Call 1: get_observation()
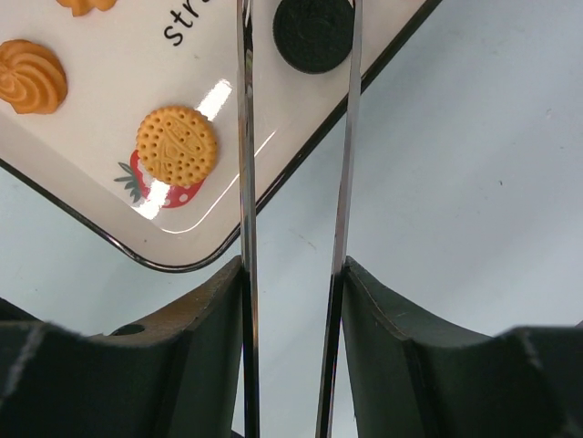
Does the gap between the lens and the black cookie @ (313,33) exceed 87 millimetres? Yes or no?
Yes.
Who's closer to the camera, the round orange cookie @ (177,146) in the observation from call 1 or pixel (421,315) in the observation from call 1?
Pixel (421,315) in the observation from call 1.
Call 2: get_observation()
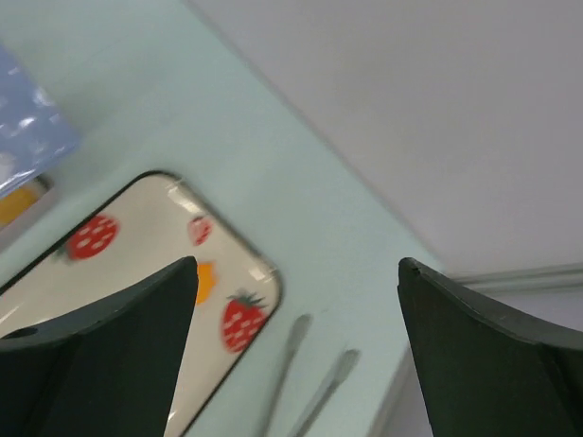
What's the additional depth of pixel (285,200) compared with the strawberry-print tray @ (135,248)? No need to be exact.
~121 millimetres.
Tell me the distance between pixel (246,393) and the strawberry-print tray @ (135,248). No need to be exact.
~245 millimetres.
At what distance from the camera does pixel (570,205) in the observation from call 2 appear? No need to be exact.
~492 millimetres.
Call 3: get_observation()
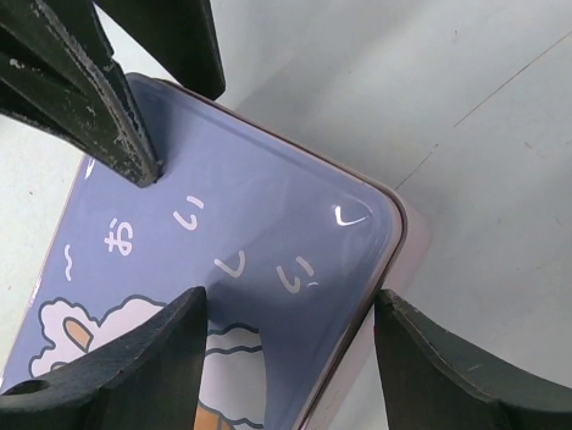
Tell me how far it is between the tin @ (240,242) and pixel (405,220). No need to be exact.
~50 millimetres.
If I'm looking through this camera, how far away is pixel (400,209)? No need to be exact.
~129 millimetres.
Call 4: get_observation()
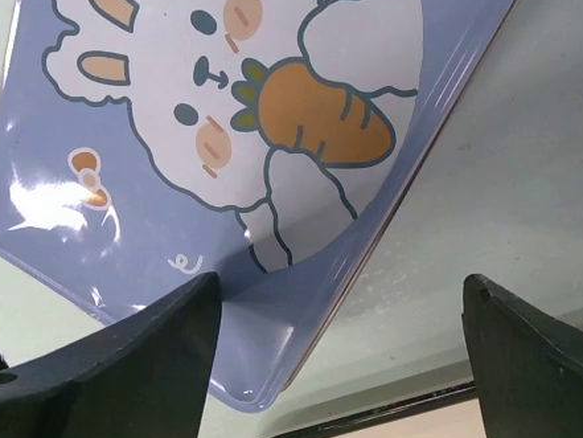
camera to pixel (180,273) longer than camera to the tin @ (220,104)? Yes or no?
Yes.
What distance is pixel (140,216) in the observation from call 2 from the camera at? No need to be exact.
~495 millimetres.
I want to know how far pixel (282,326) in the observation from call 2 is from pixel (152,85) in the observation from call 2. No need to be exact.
~405 millimetres.
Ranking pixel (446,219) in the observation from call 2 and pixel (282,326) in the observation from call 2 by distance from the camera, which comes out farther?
Pixel (446,219) in the observation from call 2.
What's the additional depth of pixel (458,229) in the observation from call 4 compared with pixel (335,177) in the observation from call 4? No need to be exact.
~38 millimetres.
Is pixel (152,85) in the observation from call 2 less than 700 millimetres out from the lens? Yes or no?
Yes.
